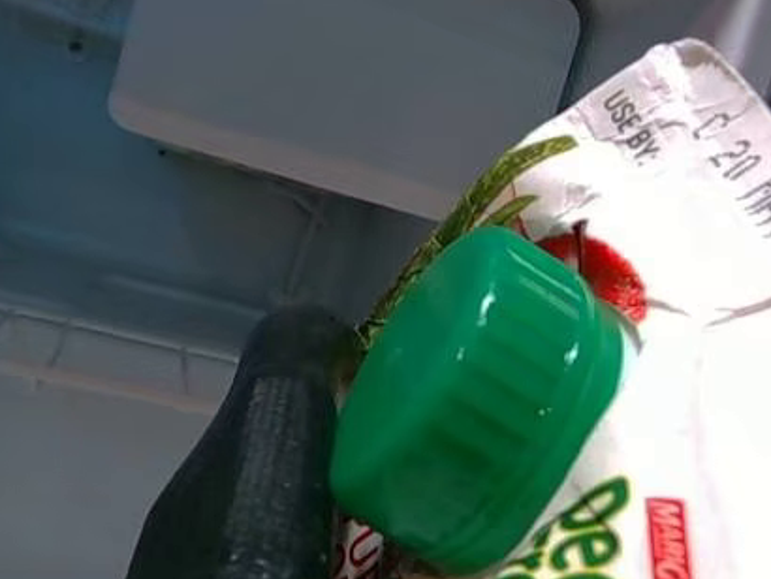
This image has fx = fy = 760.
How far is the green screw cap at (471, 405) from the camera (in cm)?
6.4
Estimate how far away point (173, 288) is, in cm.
51.7
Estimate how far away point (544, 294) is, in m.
0.062
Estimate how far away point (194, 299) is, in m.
0.503
